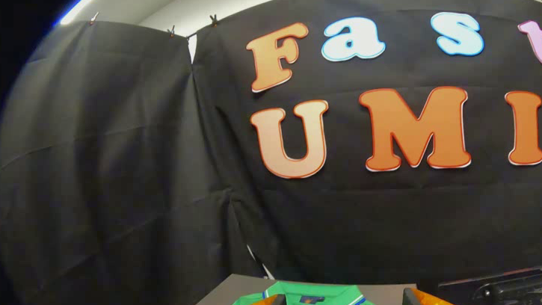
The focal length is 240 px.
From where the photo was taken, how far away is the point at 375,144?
29.22 inches

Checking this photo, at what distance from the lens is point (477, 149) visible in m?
0.581

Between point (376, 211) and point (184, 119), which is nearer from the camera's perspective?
point (376, 211)

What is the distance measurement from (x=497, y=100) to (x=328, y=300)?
87.7 centimetres

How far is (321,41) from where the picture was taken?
81.0 centimetres

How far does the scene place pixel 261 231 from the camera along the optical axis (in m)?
0.994

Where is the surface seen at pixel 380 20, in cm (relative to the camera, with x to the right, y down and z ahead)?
(34.3, -60.2, 71.3)

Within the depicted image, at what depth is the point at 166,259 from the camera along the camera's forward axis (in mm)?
700

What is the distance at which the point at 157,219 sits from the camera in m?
0.719

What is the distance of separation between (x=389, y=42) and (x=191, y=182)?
36.06 inches

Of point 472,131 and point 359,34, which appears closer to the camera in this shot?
point 472,131

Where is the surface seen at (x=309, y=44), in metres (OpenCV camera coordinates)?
(0.108, -0.480, 0.831)

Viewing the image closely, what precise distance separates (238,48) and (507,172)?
3.846ft

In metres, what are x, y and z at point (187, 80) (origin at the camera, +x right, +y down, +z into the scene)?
(-0.356, -0.339, 0.889)

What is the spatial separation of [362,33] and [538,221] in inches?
42.66

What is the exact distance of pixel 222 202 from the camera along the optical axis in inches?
37.80

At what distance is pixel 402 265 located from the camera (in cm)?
71.4

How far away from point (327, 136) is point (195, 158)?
49.7 cm

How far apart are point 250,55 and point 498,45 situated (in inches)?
38.40

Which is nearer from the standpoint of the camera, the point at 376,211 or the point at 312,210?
the point at 376,211

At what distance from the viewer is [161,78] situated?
789 millimetres
